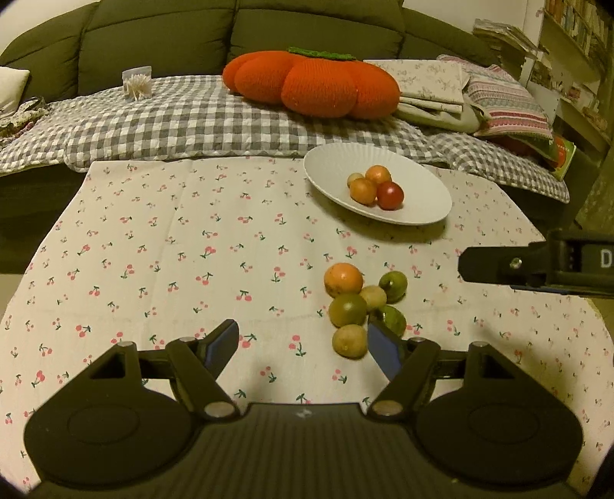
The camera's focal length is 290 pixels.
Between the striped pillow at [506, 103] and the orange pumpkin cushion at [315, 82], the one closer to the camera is the orange pumpkin cushion.
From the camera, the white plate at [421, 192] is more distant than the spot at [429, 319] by 0.136 m.
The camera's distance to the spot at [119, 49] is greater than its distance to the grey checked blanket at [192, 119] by 0.207 m.
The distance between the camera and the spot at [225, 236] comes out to 0.301 m.
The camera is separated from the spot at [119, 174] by 0.364 m.
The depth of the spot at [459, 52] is 0.789 m.
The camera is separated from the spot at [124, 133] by 0.375 m.
